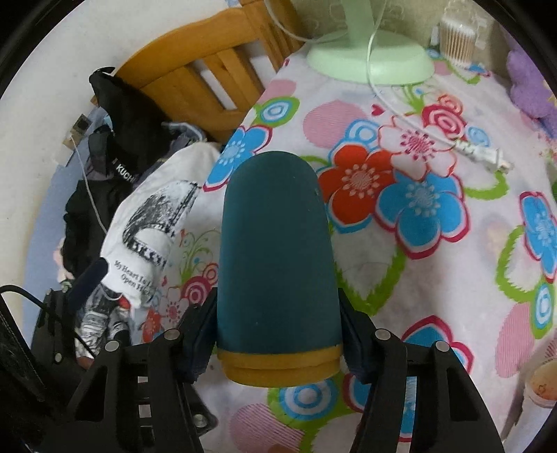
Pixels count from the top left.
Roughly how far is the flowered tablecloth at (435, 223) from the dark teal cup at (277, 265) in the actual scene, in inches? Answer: 4
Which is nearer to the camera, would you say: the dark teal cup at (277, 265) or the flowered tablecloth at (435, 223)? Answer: dark teal cup
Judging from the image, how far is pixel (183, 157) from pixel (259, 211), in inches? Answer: 17
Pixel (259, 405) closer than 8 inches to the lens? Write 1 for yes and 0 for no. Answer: 1
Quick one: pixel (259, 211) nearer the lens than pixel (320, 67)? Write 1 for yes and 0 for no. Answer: 1
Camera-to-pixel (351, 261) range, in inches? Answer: 5
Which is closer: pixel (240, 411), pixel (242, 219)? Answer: pixel (242, 219)
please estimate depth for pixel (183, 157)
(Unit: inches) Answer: 17
